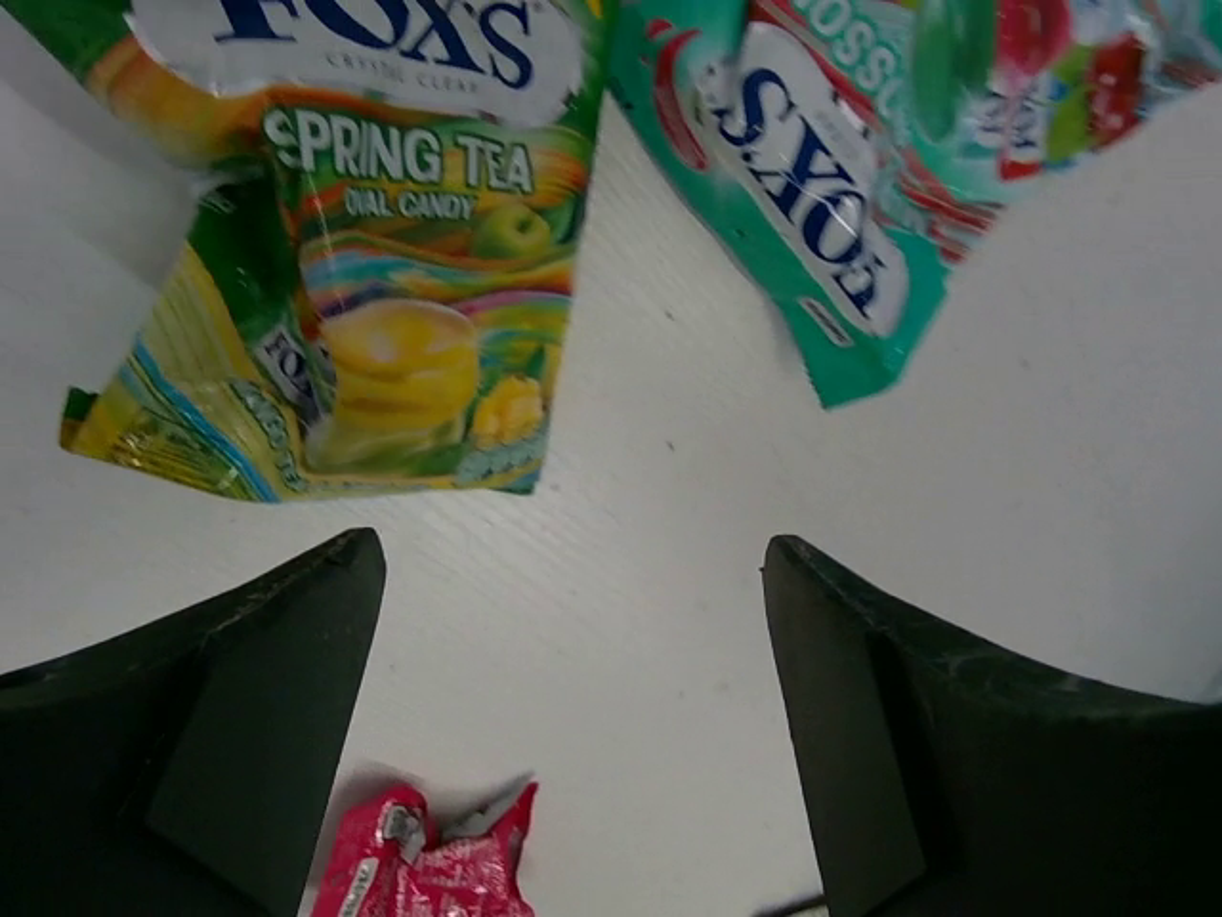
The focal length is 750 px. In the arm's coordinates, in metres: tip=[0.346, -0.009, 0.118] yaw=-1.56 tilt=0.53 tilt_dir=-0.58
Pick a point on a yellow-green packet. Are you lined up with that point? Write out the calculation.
Yellow-green packet: pixel (375, 289)
Spot straight below the gripper: (503, 426)
Offset right in the picture ≈ -0.030 m
Offset up in the picture ≈ 0.045 m
Picture right, in the arm's axes = (cos(yaw), sin(yaw)) = (cos(-1.56), sin(-1.56)) = (0.011, -1.000)
Picture up, in the arm's axes = (-sin(yaw), cos(yaw)) = (1.000, 0.011)
Move = offset right × picture right + offset up × picture up = -0.030 × (0.011, -1.000) + 0.045 × (1.000, 0.011) = (0.045, 0.030) m
New position = tip + move = (0.346, -0.009) + (0.045, 0.030) = (0.391, 0.021) m
Length of the move = √(0.045² + 0.030²) = 0.054 m
Lined up (within 0.02 m)? 0.054 ≥ 0.02, so no
